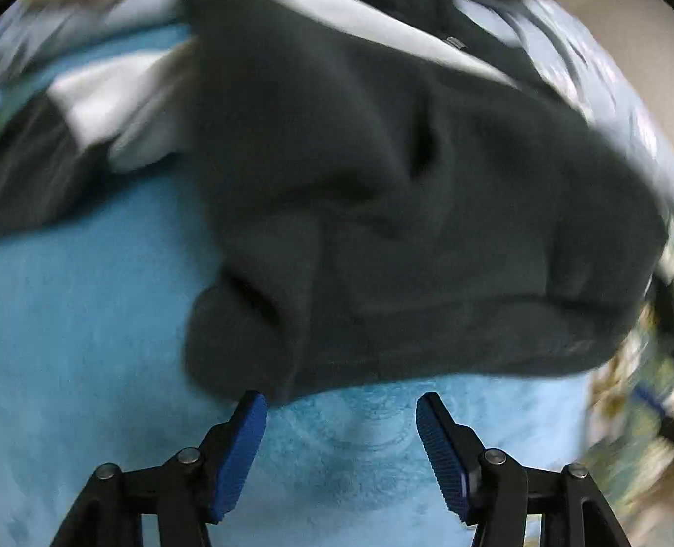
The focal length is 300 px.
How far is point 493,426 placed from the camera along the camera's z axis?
172mm

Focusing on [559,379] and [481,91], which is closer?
[481,91]

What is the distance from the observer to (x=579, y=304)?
0.595ft

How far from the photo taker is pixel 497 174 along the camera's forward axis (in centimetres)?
15.7

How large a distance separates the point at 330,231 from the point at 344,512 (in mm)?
165

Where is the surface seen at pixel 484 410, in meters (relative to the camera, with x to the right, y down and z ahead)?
(0.101, 0.090, 0.172)

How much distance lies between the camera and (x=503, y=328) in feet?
0.557

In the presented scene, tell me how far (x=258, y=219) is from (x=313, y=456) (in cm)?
13.0

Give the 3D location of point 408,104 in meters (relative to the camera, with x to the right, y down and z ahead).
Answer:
(0.038, -0.091, 0.140)

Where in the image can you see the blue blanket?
(67, 364)

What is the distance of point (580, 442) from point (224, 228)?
35.3 cm

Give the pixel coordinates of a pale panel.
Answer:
(102,103)

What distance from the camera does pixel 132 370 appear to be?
0.443 feet

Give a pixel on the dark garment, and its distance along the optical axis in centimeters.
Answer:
(412,236), 15.5 centimeters

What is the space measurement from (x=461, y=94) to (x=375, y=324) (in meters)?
0.143

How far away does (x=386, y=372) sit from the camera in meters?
0.160

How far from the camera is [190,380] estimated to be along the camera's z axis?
142 mm

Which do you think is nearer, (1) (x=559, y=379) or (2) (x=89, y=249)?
(2) (x=89, y=249)

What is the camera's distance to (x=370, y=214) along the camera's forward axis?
0.484 ft

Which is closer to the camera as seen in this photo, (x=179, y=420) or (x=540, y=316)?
(x=179, y=420)
